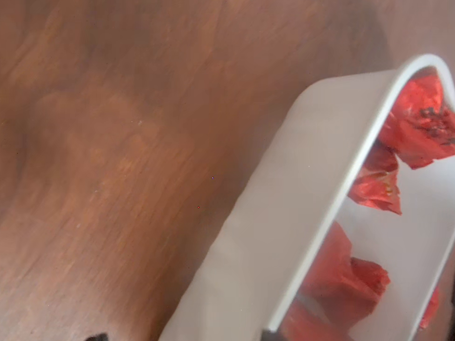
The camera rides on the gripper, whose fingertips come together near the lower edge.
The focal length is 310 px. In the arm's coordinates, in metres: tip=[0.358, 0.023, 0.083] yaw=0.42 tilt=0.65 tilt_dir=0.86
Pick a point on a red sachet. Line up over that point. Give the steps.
Red sachet: pixel (424, 133)
Spot straight below the gripper: (108, 248)
Error right in the picture ≈ 0.204 m
Error up in the picture ≈ 0.042 m
Picture right, in the arm's axes = (cos(yaw), sin(yaw)) = (cos(0.42), sin(0.42)) = (0.913, 0.408)
Picture up, in the arm's axes = (-sin(yaw), cos(yaw)) = (-0.408, 0.913)
Move = error right × picture right + error up × picture up = 0.204 × (0.913, 0.408) + 0.042 × (-0.408, 0.913) = (0.169, 0.122) m
Target = tip + move = (0.358, 0.023) + (0.169, 0.122) = (0.527, 0.145) m
Distance to move = √(0.169² + 0.122²) = 0.208 m
Lined up already (within 0.02 m)? 0.208 ≥ 0.02, so no
